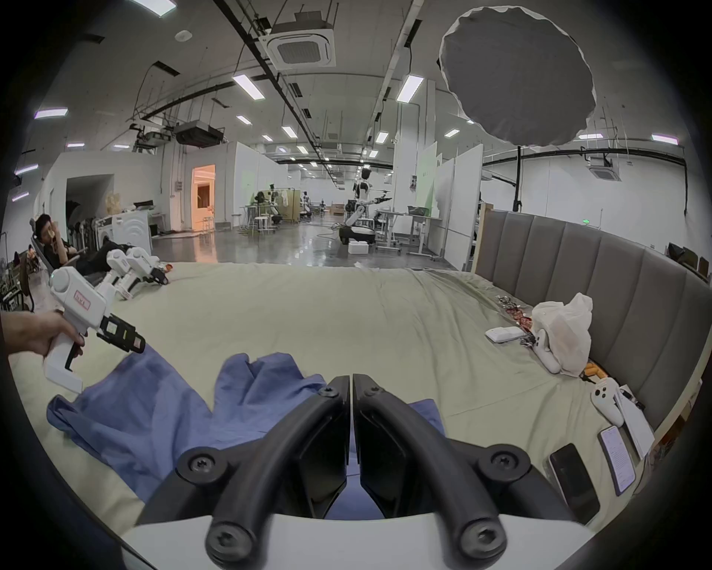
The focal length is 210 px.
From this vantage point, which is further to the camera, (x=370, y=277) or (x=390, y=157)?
(x=390, y=157)

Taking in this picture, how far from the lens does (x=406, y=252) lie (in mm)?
3834

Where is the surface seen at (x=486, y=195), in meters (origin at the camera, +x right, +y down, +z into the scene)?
(5.268, -3.648, 6.993)

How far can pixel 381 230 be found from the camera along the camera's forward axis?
4611mm

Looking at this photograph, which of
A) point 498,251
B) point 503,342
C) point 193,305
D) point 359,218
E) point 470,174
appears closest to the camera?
point 503,342

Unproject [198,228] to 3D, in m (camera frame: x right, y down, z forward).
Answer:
(-5.185, -1.864, 5.510)

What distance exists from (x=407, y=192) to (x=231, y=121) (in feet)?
20.53

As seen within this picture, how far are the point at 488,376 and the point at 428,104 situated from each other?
7.00 metres

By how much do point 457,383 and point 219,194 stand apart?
296.47 inches

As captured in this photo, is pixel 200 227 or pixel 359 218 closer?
pixel 359 218

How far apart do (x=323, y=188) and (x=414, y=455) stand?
7.42 meters

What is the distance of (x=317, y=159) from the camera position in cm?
652.1

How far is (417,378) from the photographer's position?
34.5cm

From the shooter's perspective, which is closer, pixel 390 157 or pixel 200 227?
pixel 200 227

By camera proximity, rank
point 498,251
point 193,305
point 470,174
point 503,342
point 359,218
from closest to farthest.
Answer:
point 503,342 < point 193,305 < point 498,251 < point 470,174 < point 359,218

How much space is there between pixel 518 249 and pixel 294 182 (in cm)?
739.4

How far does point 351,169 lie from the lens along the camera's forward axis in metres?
6.48

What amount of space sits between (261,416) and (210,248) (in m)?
4.53

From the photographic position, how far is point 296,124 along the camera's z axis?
18.562 ft

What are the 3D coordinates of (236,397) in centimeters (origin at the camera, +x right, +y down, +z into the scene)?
(-18.3, 17.1, 25.8)

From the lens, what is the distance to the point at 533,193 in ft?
16.94

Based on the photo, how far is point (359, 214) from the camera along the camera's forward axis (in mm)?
3943

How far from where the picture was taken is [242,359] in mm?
305
